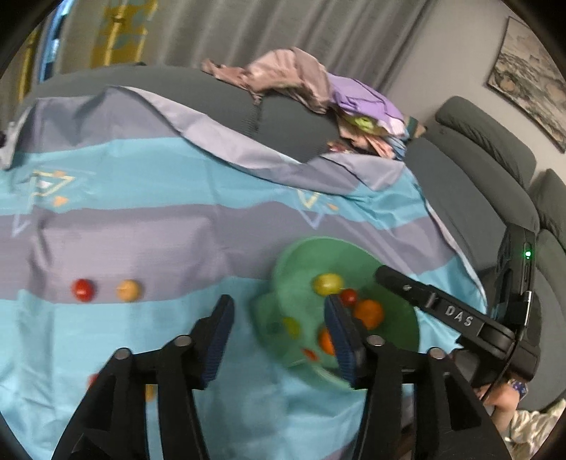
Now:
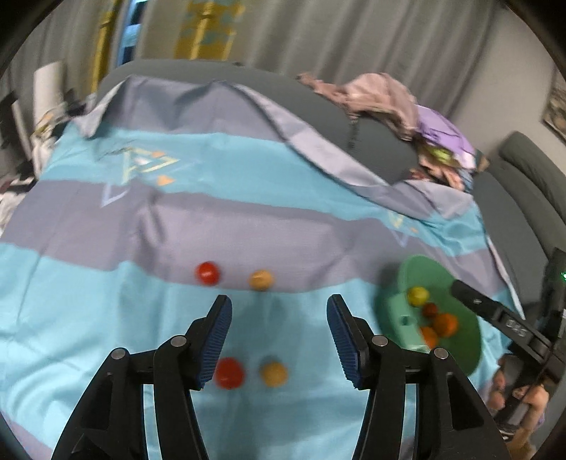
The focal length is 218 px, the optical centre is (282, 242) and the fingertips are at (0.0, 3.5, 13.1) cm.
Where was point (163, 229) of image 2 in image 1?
[49, 252]
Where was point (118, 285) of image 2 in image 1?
[17, 313]
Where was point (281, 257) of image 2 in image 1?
[152, 263]
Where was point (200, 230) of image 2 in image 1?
[80, 247]
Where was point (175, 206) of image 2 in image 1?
[60, 226]
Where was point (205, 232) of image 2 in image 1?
[84, 248]
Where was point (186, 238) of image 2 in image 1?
[68, 258]
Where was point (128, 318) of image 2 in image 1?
[27, 342]
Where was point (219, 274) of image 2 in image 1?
[93, 290]
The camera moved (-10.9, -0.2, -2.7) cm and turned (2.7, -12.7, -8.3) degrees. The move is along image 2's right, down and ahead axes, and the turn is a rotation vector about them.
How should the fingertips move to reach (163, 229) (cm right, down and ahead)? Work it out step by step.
Same point in image 1: (49, 252)
Lens distortion: too large to triangulate
Estimated depth ≈ 25.0 cm
Right of the camera ≈ -15.2 cm
Down from the camera ≈ -1.7 cm
From the fingertips = (right, down, depth) − fingertips = (-15.2, -1.7, 25.0) − (0.0, 3.5, 13.1) = (-15.2, -5.2, 11.9) cm
Between the fingers? no
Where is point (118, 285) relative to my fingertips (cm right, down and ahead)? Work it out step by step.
Same point in image 1: (17, 313)
Lens distortion: too large to triangulate
Estimated depth ≈ 17.2 cm
Right of the camera ≈ -16.6 cm
Down from the camera ≈ 4.3 cm
From the fingertips = (right, down, depth) − fingertips = (-16.6, 4.3, 17.2) − (0.0, 3.5, 13.1) = (-16.6, 0.8, 4.1) cm
Between the fingers? no
